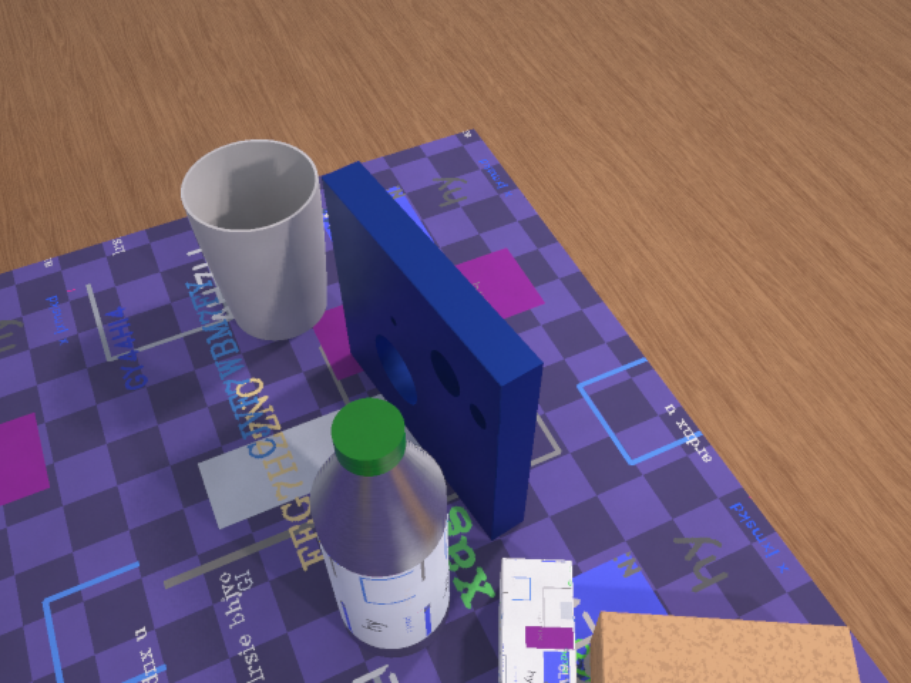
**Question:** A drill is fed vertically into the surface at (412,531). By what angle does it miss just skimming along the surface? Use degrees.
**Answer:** approximately 26°

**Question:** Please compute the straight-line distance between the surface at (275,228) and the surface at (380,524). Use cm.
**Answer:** approximately 22.8 cm

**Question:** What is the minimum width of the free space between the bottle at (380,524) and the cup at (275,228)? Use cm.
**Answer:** approximately 17.1 cm

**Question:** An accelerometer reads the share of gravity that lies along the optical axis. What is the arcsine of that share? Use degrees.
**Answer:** approximately 52°

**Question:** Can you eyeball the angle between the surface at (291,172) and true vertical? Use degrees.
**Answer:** approximately 2°

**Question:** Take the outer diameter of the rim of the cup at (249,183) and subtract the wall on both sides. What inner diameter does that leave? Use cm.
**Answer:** approximately 8.2 cm

